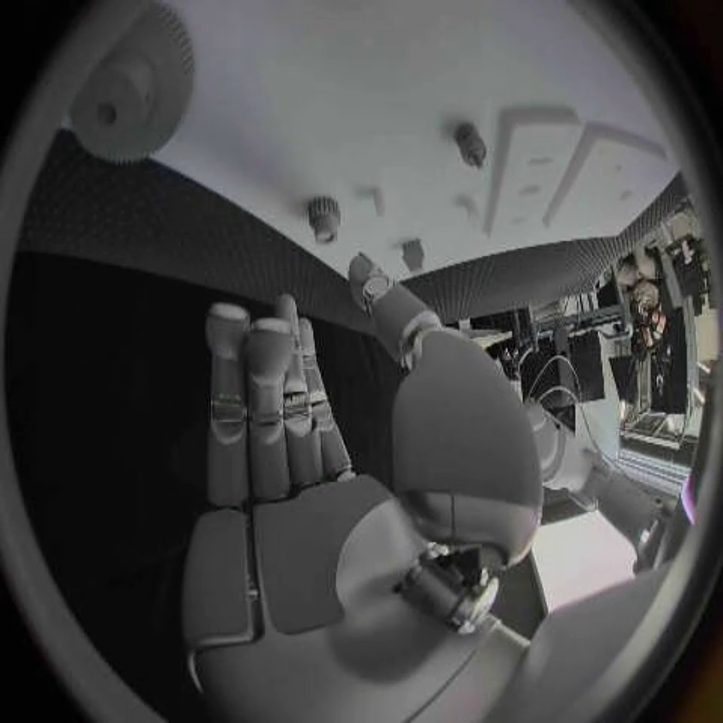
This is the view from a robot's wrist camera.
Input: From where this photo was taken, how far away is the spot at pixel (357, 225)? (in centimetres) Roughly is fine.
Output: About 15 cm
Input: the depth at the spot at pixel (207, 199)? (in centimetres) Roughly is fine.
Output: About 9 cm
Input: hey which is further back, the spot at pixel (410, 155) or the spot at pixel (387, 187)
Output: The spot at pixel (387, 187)
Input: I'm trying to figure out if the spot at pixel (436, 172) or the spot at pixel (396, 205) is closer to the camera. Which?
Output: The spot at pixel (436, 172)
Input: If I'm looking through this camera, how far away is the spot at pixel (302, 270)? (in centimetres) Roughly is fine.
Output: About 21 cm
